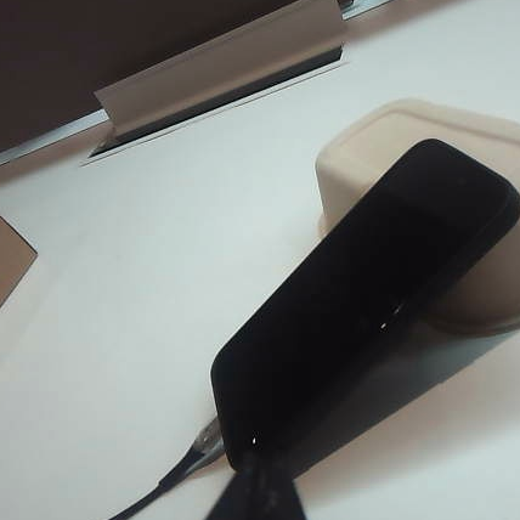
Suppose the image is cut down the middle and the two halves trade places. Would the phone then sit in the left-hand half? yes
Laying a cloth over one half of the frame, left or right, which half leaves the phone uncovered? left
